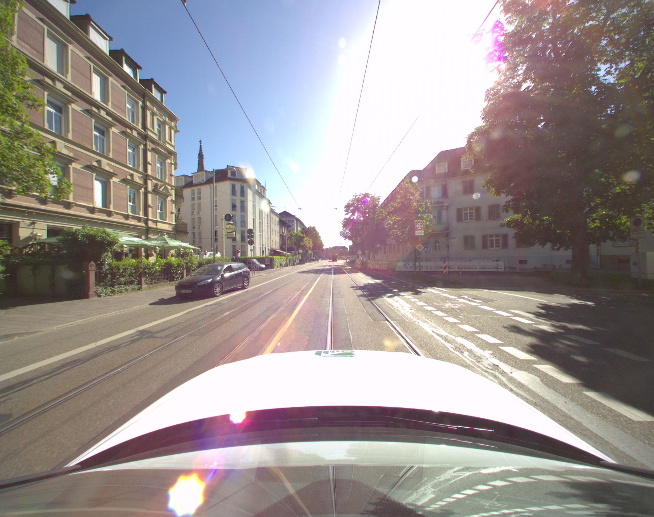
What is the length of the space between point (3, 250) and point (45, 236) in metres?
8.20

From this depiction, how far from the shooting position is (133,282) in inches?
479

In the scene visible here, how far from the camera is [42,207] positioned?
13.2 meters

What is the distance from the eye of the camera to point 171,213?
928 inches

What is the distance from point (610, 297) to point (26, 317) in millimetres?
18504

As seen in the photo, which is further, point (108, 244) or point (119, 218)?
point (119, 218)

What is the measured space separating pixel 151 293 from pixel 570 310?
15860 millimetres

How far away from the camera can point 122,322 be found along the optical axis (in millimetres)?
6578

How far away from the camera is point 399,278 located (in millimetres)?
17900

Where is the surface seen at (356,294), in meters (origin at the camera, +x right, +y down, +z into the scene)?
(1.05, 1.57, 10.24)

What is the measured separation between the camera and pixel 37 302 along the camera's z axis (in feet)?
28.9

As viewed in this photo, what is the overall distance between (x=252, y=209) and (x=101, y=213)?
31.1 metres

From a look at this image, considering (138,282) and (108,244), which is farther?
(138,282)

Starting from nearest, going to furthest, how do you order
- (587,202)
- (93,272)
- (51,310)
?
(51,310) < (93,272) < (587,202)

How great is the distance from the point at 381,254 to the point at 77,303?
4946 cm

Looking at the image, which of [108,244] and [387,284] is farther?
[387,284]

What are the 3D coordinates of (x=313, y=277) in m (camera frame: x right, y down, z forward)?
(-1.43, 1.62, 19.61)

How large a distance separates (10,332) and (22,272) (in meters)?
6.78

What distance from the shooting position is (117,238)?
10.3m

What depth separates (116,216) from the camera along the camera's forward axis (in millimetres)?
17755

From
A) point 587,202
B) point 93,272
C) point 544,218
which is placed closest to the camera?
point 93,272

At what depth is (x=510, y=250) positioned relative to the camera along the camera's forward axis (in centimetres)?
2719

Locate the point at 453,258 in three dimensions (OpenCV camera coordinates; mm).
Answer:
(14814, 177, 29739)
